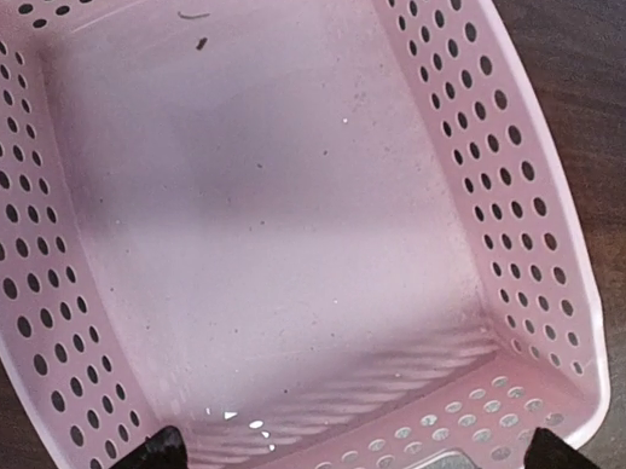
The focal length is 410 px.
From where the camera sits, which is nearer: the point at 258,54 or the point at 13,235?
the point at 13,235

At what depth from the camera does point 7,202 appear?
13.6cm

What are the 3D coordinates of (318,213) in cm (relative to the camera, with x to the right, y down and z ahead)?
(0.3, -1.0, 20.2)

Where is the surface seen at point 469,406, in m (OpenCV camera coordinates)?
(0.078, 0.087, 0.182)

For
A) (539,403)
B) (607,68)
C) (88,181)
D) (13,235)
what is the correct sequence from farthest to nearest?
(607,68) > (88,181) > (539,403) > (13,235)

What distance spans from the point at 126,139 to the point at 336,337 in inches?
5.89

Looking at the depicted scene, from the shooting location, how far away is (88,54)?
190 millimetres

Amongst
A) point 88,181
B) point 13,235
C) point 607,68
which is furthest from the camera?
point 607,68

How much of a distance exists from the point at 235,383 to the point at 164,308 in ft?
0.17

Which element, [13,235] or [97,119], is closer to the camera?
[13,235]

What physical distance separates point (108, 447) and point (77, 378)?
0.03 metres

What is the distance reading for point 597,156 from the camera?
221 millimetres

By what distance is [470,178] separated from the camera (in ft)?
0.60

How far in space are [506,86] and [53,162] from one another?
21.4 cm

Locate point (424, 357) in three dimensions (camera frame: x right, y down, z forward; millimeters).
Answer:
(60, 67, 207)

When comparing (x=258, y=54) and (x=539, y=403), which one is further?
(x=258, y=54)

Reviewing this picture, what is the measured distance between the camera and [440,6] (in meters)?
0.15

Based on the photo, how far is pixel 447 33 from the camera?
0.505ft

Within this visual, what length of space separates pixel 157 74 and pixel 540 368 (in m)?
0.25

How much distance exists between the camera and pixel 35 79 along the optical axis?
177mm

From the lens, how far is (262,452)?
0.652 ft

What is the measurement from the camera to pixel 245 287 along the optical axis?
19.9cm

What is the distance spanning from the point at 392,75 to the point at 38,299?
0.20m
